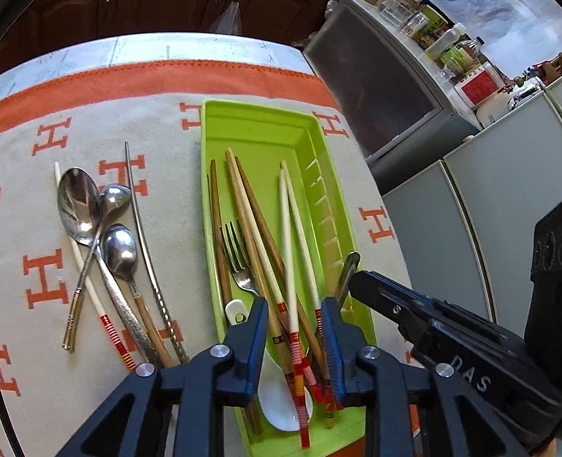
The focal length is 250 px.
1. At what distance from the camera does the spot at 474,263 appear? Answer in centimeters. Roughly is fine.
43 cm
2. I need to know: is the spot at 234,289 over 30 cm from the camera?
no
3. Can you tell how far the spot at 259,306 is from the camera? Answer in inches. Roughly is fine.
4 in
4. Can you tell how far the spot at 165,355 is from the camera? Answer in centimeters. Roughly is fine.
14 cm
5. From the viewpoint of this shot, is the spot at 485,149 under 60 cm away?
yes
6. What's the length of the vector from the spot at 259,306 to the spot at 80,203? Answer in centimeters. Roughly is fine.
16 cm
